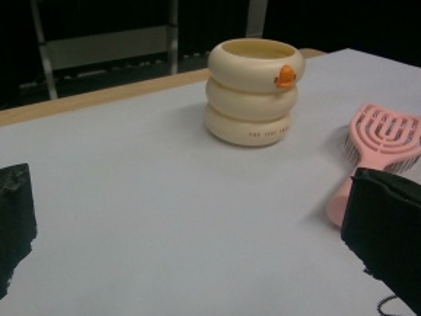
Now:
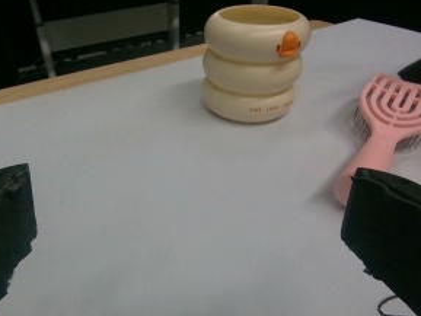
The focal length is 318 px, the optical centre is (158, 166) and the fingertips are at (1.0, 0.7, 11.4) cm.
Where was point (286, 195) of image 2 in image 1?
[283, 215]
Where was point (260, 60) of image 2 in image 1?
[259, 90]
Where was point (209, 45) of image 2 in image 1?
[211, 74]
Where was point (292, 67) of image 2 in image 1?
[288, 97]
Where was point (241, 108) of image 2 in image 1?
[241, 133]
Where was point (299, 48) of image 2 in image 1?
[294, 80]
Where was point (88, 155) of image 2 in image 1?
[97, 172]
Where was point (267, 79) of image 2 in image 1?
[265, 107]
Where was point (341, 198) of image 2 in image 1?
[335, 217]
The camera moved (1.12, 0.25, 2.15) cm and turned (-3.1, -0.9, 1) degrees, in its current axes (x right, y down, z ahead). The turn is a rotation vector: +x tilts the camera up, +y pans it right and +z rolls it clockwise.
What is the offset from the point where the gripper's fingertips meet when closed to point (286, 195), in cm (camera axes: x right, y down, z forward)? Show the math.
Match in image 1: (283, 215)
Lens distortion: small
Without the rotation = (283, 215) rotated by (3.1, 0.9, -1) degrees = (289, 196)
Parallax in x = 289 − 286 = 3 px, too small to triangulate
Depth by eye ≈ 25.4 cm
Right of the camera = (x − centre x) × depth / focal length = (286 − 158) × 25.4 / 318 = 10.2 cm
Down from the camera = (y − centre y) × depth / focal length = (195 − 166) × 25.4 / 318 = 2.3 cm
From the fingertips = (right, down, depth) − fingertips = (10.2, 2.3, 25.4) − (1.0, 0.7, 11.4) = (9.2, 1.6, 14.0) cm
Between the fingers? no
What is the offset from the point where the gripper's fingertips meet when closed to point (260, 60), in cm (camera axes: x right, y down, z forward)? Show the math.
Match in image 1: (259, 90)
Lens distortion: small
Without the rotation = (259, 90) rotated by (3.1, 0.9, -1) degrees = (265, 69)
Parallax in y = 69 − 60 = 9 px, too small to triangulate
Depth by eye ≈ 29.1 cm
Right of the camera = (x − centre x) × depth / focal length = (260 − 158) × 29.1 / 318 = 9.3 cm
Down from the camera = (y − centre y) × depth / focal length = (60 − 166) × 29.1 / 318 = -9.7 cm
From the fingertips = (right, down, depth) − fingertips = (9.3, -9.7, 29.1) − (1.0, 0.7, 11.4) = (8.3, -10.4, 17.7) cm
Between the fingers? no
